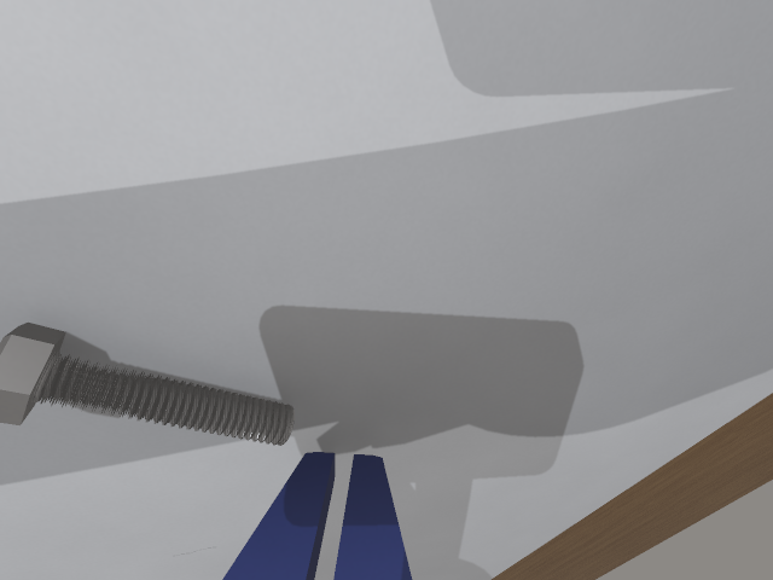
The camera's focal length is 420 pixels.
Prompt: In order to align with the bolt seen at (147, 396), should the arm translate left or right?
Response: left

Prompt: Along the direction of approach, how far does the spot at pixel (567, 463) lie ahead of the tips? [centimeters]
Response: 3.1

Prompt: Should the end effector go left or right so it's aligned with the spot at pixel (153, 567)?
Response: left

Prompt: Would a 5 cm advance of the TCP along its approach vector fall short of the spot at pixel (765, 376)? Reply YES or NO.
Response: NO.

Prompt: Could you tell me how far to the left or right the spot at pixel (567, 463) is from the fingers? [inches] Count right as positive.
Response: 2.6

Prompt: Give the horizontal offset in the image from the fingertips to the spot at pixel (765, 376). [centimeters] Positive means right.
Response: 12.0

